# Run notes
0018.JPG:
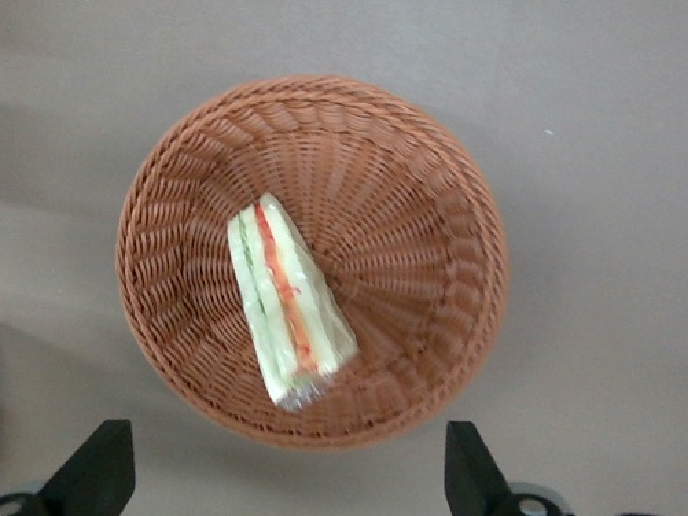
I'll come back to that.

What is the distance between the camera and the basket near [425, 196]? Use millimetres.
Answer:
424 mm, roughly.
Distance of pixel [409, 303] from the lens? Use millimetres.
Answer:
It's about 443 mm away.
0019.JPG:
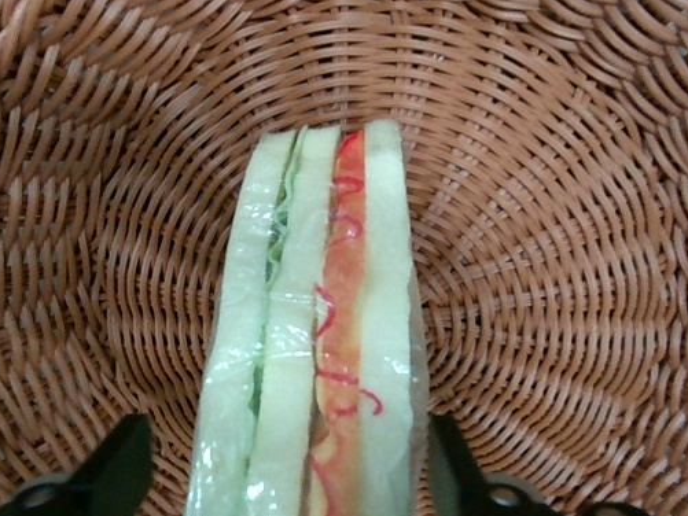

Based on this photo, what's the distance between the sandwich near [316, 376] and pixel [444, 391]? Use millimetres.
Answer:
Just about 94 mm.
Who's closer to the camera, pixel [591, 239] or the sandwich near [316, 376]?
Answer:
The sandwich near [316, 376] is closest.
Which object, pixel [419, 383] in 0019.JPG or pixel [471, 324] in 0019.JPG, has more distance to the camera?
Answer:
Pixel [471, 324] in 0019.JPG, by depth.
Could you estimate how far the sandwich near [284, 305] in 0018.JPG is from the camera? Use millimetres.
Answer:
That's 364 mm.
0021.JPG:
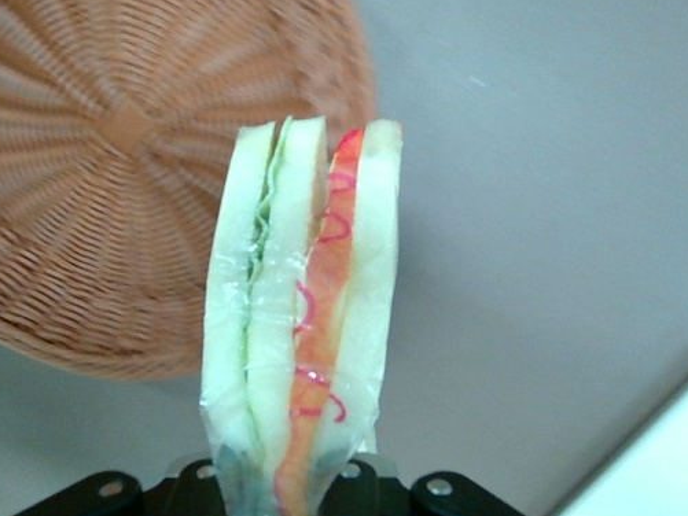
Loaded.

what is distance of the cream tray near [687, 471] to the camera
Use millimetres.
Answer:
Around 382 mm.
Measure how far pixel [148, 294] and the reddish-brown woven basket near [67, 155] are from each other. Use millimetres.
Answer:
That's roughly 100 mm.
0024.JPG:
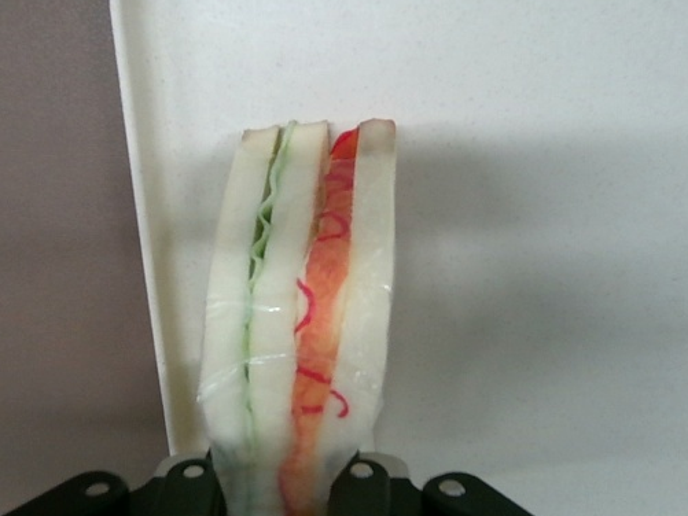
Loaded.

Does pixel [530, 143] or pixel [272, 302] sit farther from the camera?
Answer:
pixel [530, 143]
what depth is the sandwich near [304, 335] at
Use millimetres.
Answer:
Looks like 124 mm.
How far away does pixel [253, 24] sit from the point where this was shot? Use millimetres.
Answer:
It's roughly 166 mm from the lens.
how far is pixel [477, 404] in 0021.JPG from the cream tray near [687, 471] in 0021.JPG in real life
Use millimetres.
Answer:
Approximately 158 mm.
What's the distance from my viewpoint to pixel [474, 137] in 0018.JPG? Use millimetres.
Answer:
Around 414 mm.
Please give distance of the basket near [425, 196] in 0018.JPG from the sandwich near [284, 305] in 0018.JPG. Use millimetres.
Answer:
Around 145 mm, point to point.
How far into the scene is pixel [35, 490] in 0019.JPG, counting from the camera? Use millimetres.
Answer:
109 mm.
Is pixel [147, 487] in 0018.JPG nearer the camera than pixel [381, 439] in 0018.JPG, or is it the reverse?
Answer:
Pixel [381, 439] in 0018.JPG.
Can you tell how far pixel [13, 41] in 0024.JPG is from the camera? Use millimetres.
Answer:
Its depth is about 169 mm.
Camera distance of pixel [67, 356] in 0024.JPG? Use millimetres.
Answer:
203 mm from the camera.
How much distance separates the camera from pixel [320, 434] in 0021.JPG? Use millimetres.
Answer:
Close to 115 mm.
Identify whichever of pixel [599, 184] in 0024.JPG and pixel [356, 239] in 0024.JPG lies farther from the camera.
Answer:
Pixel [599, 184] in 0024.JPG is the farther one.
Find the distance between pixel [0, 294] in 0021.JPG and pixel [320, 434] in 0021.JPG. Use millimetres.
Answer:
I'd say 294 mm.
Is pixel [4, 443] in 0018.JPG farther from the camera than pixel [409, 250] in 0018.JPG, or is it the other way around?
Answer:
Pixel [4, 443] in 0018.JPG is further away.
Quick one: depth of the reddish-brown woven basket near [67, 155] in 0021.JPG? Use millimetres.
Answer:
Close to 328 mm.
